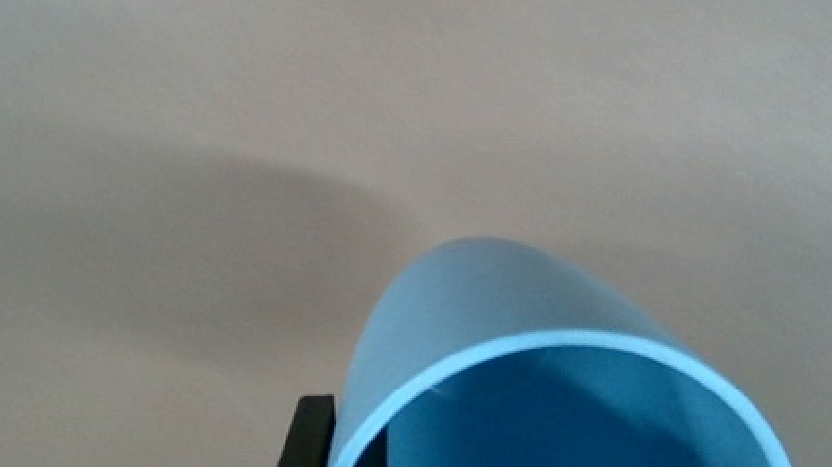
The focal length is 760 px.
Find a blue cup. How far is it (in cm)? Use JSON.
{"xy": [513, 377], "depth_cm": 22.2}
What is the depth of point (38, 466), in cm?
29.6
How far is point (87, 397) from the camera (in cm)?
29.2
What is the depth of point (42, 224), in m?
0.281
